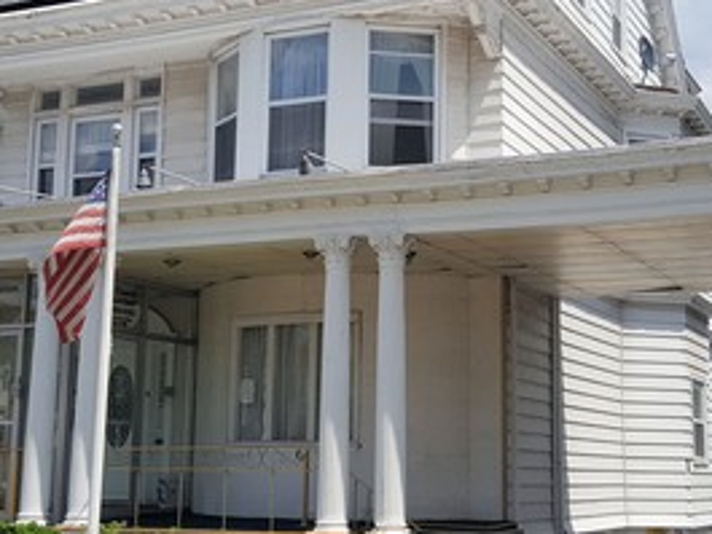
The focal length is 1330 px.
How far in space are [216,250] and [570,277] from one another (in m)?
4.49

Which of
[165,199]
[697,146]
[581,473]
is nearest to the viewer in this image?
[697,146]

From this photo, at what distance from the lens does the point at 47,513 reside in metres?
16.2

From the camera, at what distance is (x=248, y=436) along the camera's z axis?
17619 mm

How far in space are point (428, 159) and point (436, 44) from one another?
147cm

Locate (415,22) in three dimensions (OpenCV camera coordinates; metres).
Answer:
(0.74, -3.07, 16.60)

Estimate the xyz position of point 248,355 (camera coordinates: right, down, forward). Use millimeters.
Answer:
(-1426, 1177, 17828)

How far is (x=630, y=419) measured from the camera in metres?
20.7

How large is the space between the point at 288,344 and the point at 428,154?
3174mm

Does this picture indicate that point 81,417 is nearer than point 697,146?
No

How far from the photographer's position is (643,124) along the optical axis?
70.7 feet

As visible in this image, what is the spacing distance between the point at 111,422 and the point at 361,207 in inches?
217

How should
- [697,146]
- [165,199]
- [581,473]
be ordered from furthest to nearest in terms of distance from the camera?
[581,473] > [165,199] > [697,146]

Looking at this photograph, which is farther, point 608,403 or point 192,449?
point 608,403

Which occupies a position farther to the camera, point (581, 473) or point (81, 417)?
point (581, 473)

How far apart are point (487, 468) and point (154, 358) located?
4894mm

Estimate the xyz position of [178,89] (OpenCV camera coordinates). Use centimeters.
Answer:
(-247, -247, 1858)

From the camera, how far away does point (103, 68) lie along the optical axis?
1894 centimetres

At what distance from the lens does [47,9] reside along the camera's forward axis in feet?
60.3

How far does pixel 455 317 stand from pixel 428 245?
77.1 inches

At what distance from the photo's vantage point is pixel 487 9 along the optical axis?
16.1m

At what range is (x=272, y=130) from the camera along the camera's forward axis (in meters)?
16.9

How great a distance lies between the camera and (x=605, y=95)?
20663 millimetres
